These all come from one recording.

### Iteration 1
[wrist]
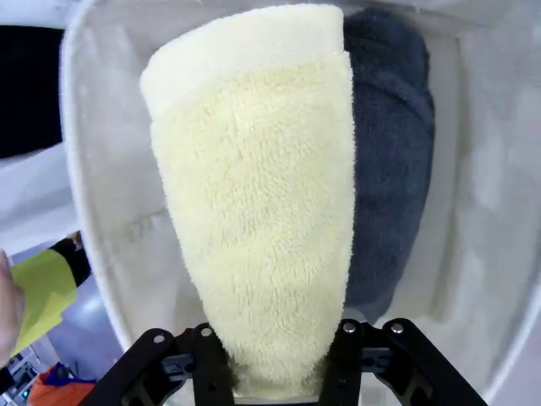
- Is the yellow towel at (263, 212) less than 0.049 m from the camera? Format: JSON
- {"value": false}

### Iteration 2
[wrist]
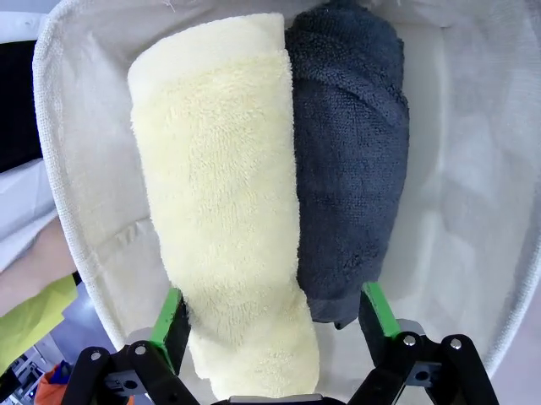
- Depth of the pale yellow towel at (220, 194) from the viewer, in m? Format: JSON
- {"value_m": 0.111}
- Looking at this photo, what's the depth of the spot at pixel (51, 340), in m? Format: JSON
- {"value_m": 2.409}

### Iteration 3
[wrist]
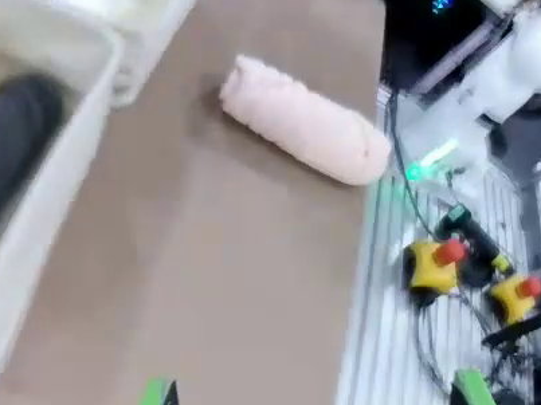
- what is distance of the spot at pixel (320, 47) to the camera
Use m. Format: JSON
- {"value_m": 0.741}
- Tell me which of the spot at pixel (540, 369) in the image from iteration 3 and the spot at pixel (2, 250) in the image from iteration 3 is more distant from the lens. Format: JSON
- {"value": "spot at pixel (540, 369) in the image from iteration 3"}
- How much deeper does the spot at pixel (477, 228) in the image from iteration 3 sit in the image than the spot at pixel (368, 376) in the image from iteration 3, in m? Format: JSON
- {"value_m": 0.198}
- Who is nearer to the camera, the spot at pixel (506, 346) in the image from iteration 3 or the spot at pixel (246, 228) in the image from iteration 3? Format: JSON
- {"value": "spot at pixel (246, 228) in the image from iteration 3"}
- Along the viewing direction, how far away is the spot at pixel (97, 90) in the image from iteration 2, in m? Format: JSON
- {"value_m": 0.145}
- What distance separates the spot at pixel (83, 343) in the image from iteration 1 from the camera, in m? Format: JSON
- {"value_m": 2.119}
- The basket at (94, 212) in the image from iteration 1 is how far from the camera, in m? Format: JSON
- {"value_m": 0.147}
